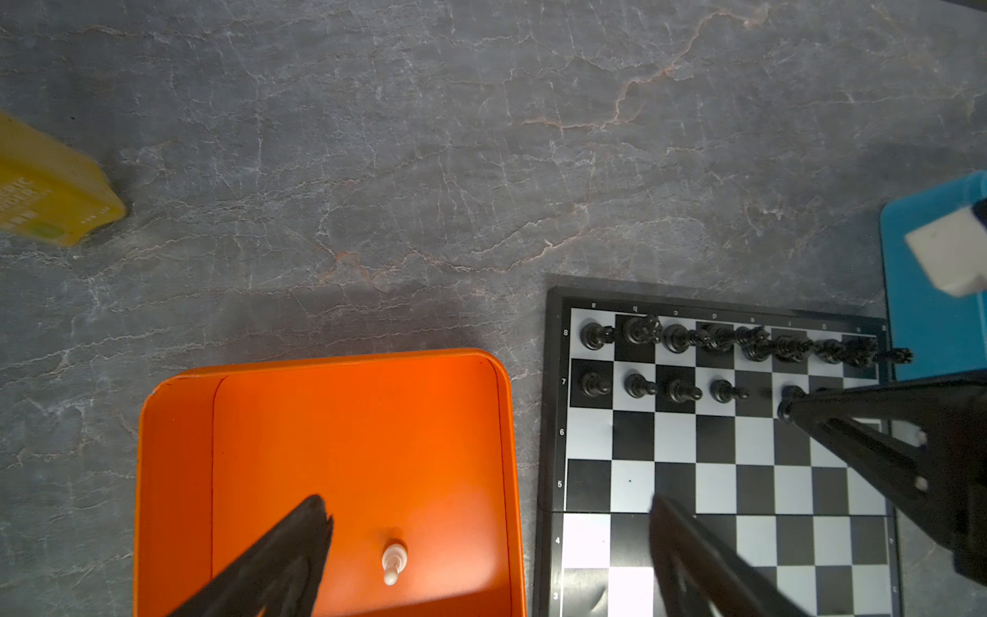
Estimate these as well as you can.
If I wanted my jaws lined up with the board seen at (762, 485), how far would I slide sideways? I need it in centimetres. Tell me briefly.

Looks like 20.0 cm right.

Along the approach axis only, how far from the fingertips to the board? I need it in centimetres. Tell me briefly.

Around 10.8 cm to go.

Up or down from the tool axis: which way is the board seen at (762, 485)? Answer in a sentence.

You'd move down.

